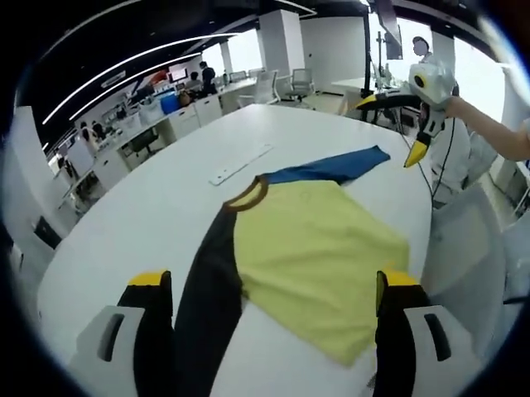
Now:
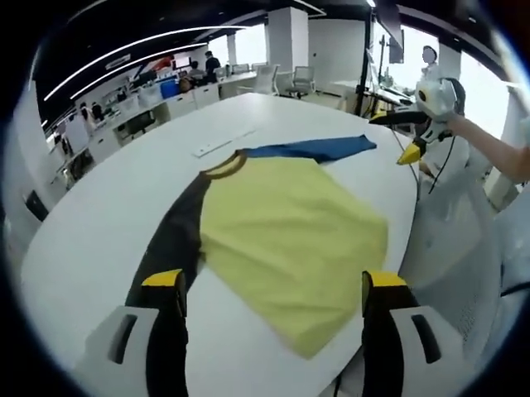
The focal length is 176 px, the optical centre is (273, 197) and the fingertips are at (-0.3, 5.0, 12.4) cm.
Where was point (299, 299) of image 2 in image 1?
[339, 323]
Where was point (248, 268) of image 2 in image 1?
[290, 302]
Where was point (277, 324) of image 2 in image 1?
[323, 346]
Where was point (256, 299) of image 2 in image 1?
[302, 328]
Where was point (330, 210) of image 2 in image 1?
[358, 237]
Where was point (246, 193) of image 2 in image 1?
[275, 225]
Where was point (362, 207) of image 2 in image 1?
[385, 230]
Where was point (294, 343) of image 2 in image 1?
[337, 359]
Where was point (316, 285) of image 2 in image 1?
[352, 309]
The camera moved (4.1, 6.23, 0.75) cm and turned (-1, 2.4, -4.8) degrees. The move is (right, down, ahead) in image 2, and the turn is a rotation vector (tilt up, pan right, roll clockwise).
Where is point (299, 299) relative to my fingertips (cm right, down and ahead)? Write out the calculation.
Same point in image 1: (339, 323)
Lens distortion: too large to triangulate
Depth ≈ 20.7 cm
Right of the camera ≈ 3.5 cm
Down from the camera ≈ 13.8 cm
Offset = (right, down, depth) − fingertips = (3.5, 13.8, 20.7) − (-0.3, 5.0, 12.4) = (3.8, 8.8, 8.3) cm
Between the fingers? no
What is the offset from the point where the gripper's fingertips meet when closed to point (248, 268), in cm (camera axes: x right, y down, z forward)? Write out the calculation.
Same point in image 1: (290, 302)
Lens distortion: too large to triangulate
Depth ≈ 24.3 cm
Right of the camera ≈ -3.8 cm
Down from the camera ≈ 10.5 cm
Offset = (right, down, depth) − fingertips = (-3.8, 10.5, 24.3) − (-0.3, 5.0, 12.4) = (-3.5, 5.5, 11.9) cm
Between the fingers? no
